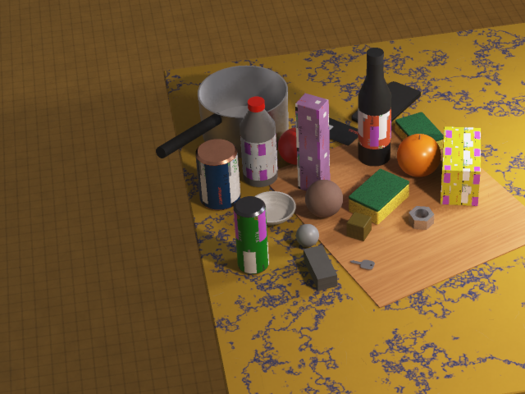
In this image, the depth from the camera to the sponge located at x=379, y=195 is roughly 234 centimetres.
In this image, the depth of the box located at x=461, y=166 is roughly 232 centimetres.
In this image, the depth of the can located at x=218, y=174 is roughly 233 centimetres.
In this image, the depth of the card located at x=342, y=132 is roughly 254 centimetres.
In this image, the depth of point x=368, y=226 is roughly 230 centimetres.
